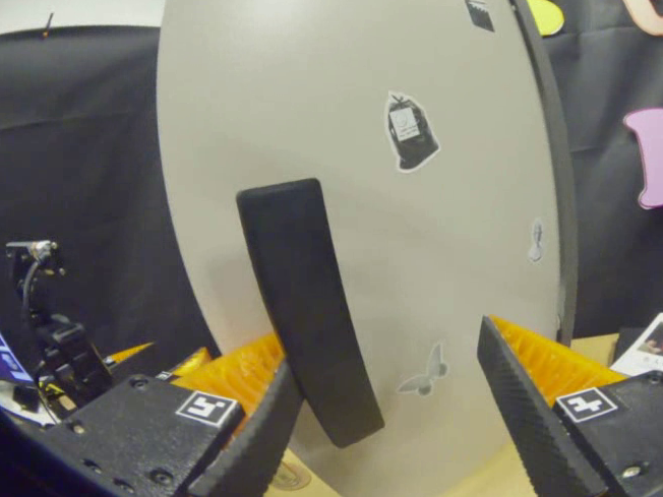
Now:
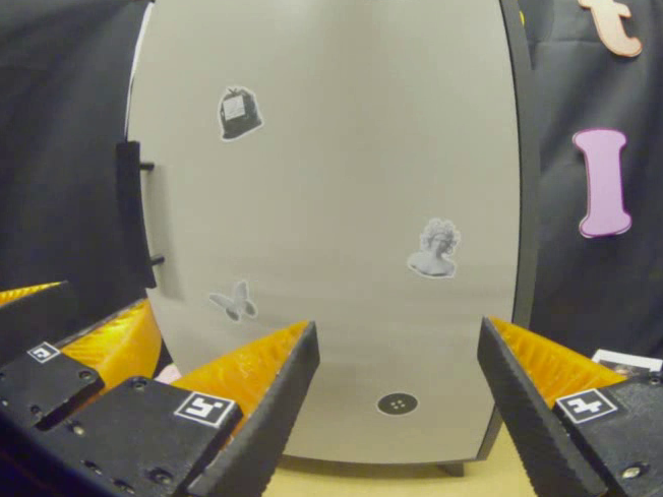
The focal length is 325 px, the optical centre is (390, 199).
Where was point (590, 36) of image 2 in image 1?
[624, 21]
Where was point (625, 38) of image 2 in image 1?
[657, 17]
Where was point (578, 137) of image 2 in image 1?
[628, 119]
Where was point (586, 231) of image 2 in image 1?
[644, 203]
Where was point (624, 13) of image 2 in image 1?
out of view
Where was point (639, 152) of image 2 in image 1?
out of view
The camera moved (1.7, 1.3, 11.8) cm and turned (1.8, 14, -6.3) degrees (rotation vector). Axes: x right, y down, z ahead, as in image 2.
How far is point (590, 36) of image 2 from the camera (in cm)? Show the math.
In image 1: (624, 21)
Lens distortion: too large to triangulate
Estimated depth ≈ 67.9 cm
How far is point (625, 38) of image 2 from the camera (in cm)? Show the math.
In image 1: (657, 17)
Lens distortion: too large to triangulate
Estimated depth ≈ 64.4 cm
